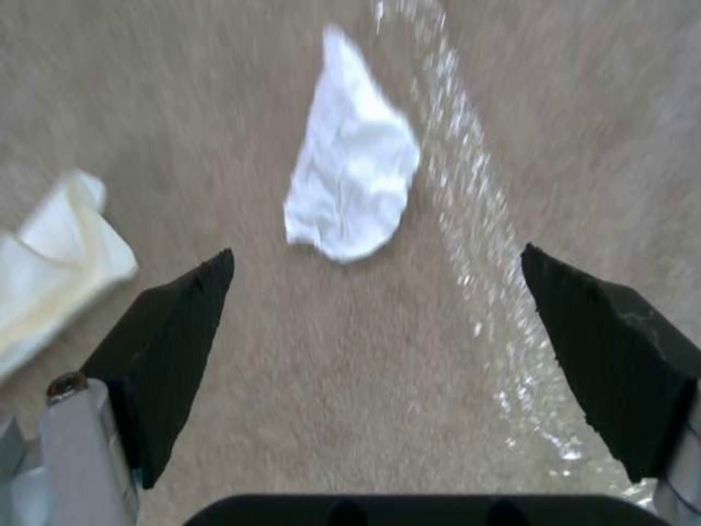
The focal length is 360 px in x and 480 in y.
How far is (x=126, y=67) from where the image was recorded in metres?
0.290

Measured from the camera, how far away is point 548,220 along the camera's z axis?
223mm

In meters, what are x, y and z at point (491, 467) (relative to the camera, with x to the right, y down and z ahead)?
(0.090, 0.099, 0.230)

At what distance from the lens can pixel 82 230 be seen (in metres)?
0.273

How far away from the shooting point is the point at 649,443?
7.4cm

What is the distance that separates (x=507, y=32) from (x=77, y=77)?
1.119 ft

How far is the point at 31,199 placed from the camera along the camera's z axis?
313mm

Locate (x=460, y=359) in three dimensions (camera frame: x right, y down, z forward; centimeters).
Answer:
(7.1, 4.7, 23.4)

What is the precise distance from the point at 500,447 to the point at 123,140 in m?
0.333

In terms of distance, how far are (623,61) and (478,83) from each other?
0.083 m

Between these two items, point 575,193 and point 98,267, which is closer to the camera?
point 575,193

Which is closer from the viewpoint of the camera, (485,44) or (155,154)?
(485,44)

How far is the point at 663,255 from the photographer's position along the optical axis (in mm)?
209

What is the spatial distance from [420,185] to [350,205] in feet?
0.159

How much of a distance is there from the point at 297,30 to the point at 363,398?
203 millimetres

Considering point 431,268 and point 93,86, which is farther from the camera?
point 93,86

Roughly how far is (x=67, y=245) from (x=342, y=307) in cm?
21.9

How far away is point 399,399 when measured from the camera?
0.796ft

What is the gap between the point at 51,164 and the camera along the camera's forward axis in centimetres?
30.8

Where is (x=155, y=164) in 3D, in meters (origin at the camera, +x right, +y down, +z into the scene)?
(-0.157, -0.059, 0.284)

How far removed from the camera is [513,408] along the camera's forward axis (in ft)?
0.745
